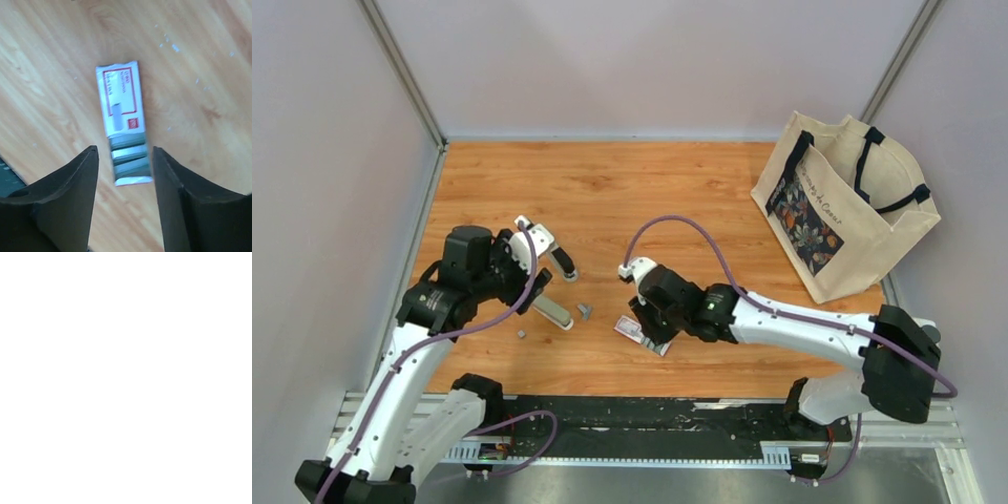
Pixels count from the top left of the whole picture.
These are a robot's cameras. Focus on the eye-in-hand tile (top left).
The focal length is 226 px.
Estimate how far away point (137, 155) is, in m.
0.231
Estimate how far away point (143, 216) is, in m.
0.256
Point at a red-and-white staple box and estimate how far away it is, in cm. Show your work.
Location: (121, 96)
Edge pixels: (116, 64), (131, 184)
Span in the image = sqrt((131 - 116)**2 + (184 - 64)**2) = 121 px
Physical span ~ 12.2 cm
Depth = focal length * physical span / span in the image = 226 * 12.2 / 121 = 22.8 cm
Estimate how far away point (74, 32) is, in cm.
21.1
